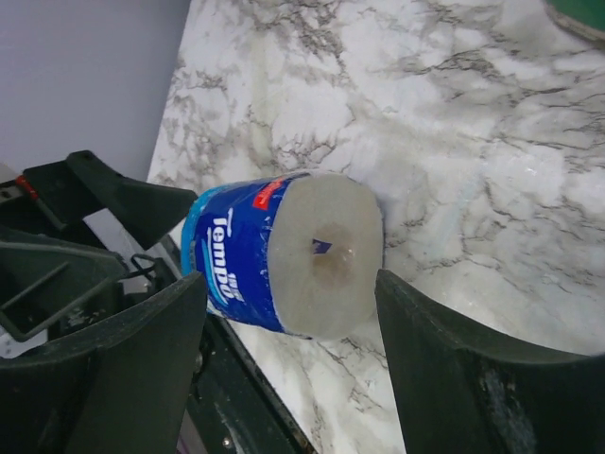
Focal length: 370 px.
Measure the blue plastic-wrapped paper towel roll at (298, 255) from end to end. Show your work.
Real span ≈ 13.1 cm
Opposite edges: (181, 251), (381, 258)
Span in pixels = √((381 - 181)² + (258 - 251)²) = 200 px
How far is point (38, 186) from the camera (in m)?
0.275
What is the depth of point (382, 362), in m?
0.260
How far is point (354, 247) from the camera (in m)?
0.234
